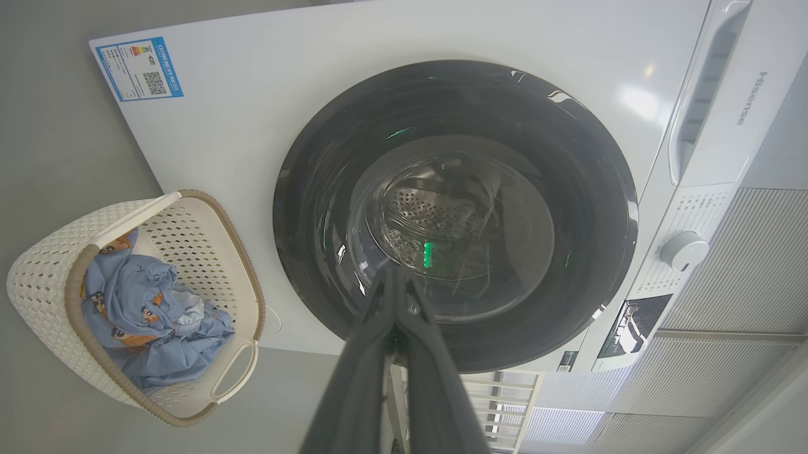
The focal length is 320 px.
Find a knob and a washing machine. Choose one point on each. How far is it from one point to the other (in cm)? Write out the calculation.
Knob: pixel (683, 253), depth ≈ 39.3 cm
Washing machine: pixel (500, 145), depth ≈ 36.1 cm
Gap across the image ≈ 27.8 cm
Depth gap = 39.3 - 36.1 = 3.2 cm
Distance = √(gap across the image² + depth gap²) = √(27.8² + 3.2²) = 28.0 cm
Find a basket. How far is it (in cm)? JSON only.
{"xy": [186, 235], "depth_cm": 45.5}
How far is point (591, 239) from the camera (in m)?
0.379
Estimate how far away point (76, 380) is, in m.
0.358
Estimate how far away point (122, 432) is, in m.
0.414
